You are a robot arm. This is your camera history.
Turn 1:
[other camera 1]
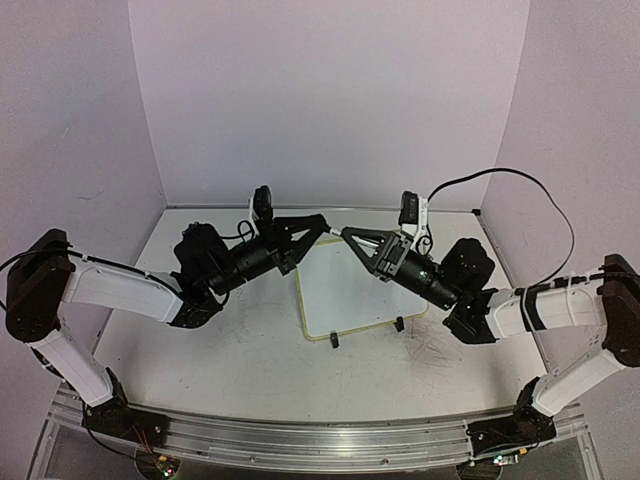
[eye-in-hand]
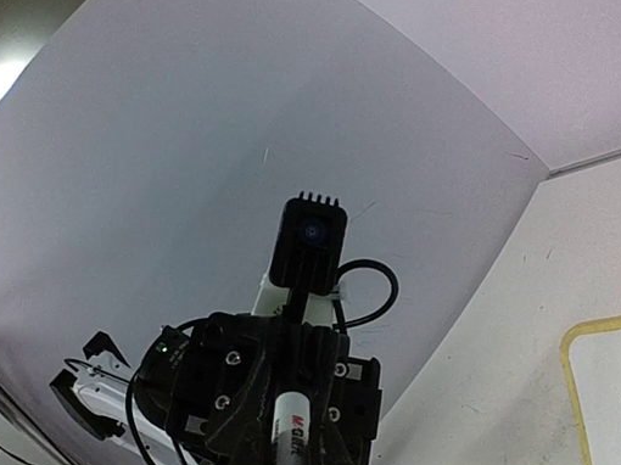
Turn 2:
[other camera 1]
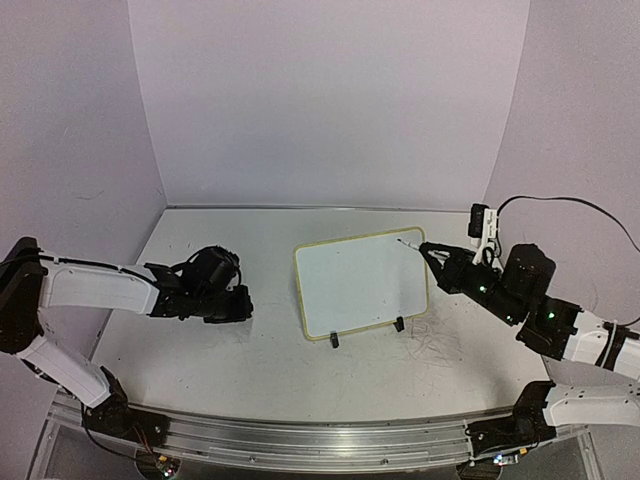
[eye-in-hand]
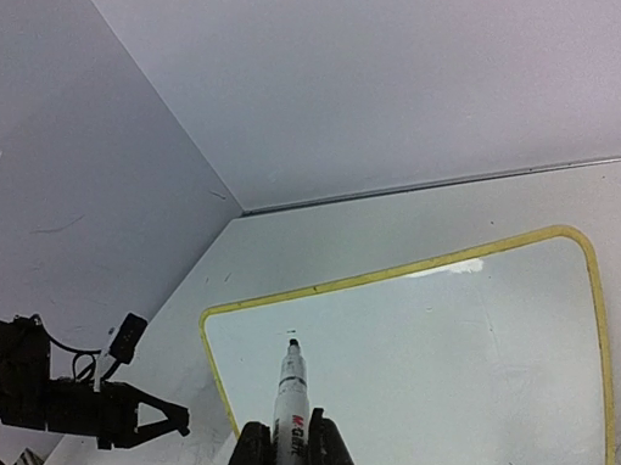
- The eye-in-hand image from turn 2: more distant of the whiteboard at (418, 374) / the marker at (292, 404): the whiteboard
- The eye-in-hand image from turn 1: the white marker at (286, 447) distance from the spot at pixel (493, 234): 79.5cm
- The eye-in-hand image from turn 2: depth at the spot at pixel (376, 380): 25.9cm
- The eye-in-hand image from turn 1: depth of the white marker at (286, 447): 8.6cm
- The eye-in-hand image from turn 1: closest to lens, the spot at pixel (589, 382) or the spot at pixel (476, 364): the spot at pixel (589, 382)
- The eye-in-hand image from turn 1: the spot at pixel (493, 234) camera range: 78.7cm
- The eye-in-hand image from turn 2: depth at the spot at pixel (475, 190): 59.1cm
